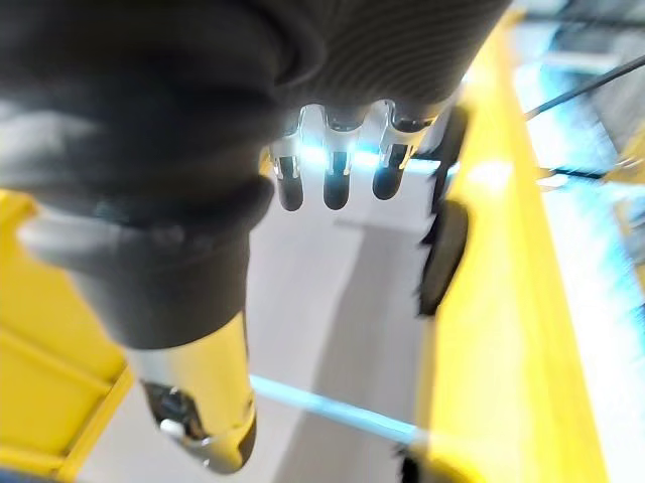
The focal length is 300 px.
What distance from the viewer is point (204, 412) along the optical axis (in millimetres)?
88

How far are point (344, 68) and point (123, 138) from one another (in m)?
0.052

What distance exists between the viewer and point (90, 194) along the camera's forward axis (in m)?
0.049

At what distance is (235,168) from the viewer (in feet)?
0.196

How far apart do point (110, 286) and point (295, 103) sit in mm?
53

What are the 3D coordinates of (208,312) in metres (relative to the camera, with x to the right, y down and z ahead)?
(-0.024, 0.014, 0.070)

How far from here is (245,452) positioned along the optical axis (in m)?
0.109

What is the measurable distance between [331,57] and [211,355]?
78mm

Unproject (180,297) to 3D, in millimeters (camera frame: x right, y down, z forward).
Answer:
(-28, 10, 64)

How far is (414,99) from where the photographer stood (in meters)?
0.087

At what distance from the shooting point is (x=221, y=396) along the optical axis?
3.48 inches

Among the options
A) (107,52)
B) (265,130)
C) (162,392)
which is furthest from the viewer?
(162,392)

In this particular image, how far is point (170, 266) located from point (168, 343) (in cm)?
2.4

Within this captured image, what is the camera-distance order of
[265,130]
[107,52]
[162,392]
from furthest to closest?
[162,392], [265,130], [107,52]

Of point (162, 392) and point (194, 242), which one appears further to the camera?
point (162, 392)

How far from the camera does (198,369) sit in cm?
7.9

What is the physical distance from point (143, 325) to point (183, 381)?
0.076 feet

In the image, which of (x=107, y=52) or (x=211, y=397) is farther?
(x=211, y=397)

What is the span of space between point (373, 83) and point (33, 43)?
0.070m

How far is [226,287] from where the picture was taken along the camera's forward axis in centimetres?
6.9

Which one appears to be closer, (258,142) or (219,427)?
(258,142)

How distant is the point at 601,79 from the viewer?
77.6 centimetres

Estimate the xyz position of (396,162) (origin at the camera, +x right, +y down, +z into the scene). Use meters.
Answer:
(0.046, -0.050, 0.168)
